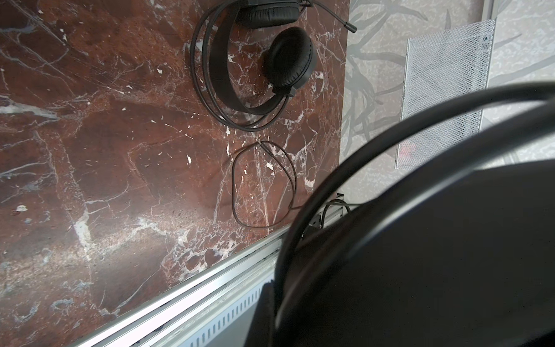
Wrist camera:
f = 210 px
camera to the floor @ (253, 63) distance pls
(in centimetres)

39.9 centimetres.

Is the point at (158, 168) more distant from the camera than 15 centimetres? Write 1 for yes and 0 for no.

1

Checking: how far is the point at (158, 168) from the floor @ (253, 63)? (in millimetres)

247 millimetres.

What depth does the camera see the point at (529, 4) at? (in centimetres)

50.8 centimetres.

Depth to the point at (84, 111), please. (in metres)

0.224 metres.

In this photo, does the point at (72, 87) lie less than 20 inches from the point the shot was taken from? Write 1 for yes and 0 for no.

1

